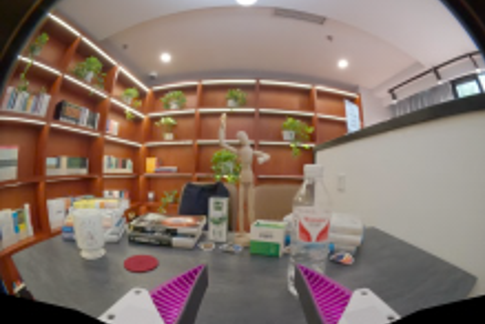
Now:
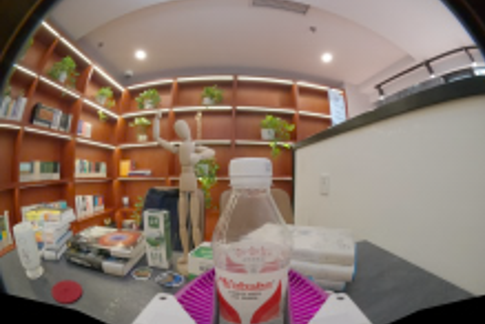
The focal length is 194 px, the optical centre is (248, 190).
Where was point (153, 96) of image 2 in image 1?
[179, 97]
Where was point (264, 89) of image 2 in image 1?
[285, 93]
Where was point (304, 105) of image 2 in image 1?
[322, 108]
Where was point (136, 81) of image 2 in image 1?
[160, 82]
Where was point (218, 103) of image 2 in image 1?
[242, 105]
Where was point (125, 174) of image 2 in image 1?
[151, 170]
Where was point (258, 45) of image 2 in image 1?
[278, 51]
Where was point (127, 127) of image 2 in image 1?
[153, 126]
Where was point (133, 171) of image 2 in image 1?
[160, 168]
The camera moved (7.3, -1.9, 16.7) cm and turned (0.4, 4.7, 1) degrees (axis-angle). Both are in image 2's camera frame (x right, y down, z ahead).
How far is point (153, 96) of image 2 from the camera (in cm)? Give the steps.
Same point in image 1: (179, 97)
Lens distortion: too large to triangulate
Estimated depth ~ 202.2 cm
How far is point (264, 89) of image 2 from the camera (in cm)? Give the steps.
Same point in image 1: (285, 93)
Lens distortion: too large to triangulate
Estimated depth ~ 235.0 cm
